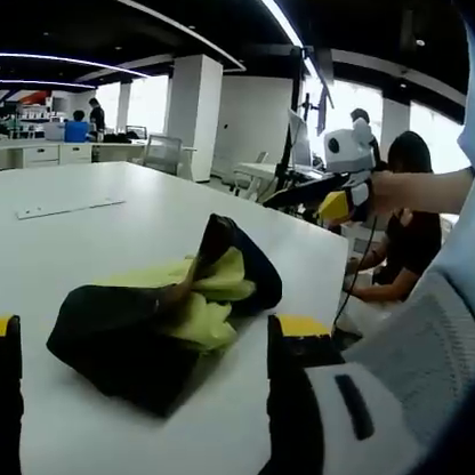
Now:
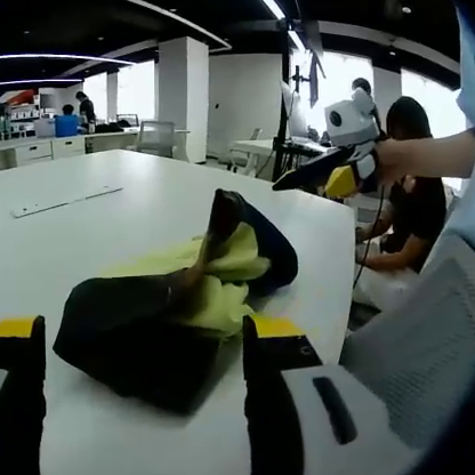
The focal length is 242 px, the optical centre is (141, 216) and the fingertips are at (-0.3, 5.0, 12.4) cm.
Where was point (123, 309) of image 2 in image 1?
[115, 316]
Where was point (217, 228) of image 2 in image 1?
[207, 251]
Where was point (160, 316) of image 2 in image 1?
[147, 325]
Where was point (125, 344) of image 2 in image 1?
[114, 347]
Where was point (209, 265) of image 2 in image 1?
[196, 283]
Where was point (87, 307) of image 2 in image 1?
[81, 311]
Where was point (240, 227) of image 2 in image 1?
[229, 251]
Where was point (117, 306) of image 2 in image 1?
[109, 313]
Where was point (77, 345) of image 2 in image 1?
[69, 344]
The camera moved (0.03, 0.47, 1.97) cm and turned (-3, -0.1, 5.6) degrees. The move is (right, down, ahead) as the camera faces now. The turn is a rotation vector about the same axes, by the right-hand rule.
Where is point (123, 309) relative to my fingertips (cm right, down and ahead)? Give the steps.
In image 1: (115, 316)
Lens distortion: small
Without the rotation = (115, 316) rotated by (3, 0.1, -5.6) degrees = (125, 303)
Shift in y = 303 - 309 = -6 px, too small to triangulate
Depth by eye ≈ 17.0 cm
Right of the camera ≈ -1.3 cm
Down from the camera ≈ 7.0 cm
From the fingertips = (right, down, depth) - fingertips = (-1.3, 7.0, 17.0) - (-0.3, 5.0, 12.4) = (-1.0, 2.0, 4.6) cm
Would the fingertips close on that exact spot? no
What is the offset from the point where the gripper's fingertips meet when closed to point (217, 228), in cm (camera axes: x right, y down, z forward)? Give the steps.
In image 1: (207, 251)
Lens distortion: small
Without the rotation = (207, 251) rotated by (3, 0.1, -5.6) degrees = (210, 232)
Shift in x = 210 - 217 = -7 px, too small to triangulate
Depth by eye ≈ 23.4 cm
Right of the camera ≈ 7.6 cm
Down from the camera ≈ 1.3 cm
From the fingertips = (right, down, depth) - fingertips = (7.6, 1.3, 23.4) - (-0.3, 5.0, 12.4) = (7.9, -3.7, 11.0) cm
Would the fingertips close on that exact spot? no
